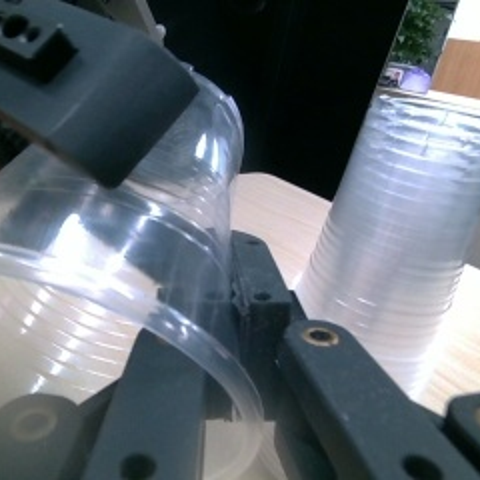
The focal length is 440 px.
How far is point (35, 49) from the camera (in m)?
0.068
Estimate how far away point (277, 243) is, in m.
0.478
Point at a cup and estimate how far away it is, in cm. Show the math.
Location: (377, 285)
Endpoints: (330, 212), (464, 259)
Apparent size = √((464 - 330)² + (259 - 212)²) = 142 px
True size ≈ 5.4 cm
Distance from the camera = focal length × true size / apparent size = 440 × 5.4 / 142 = 16.7 cm
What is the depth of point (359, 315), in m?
0.177
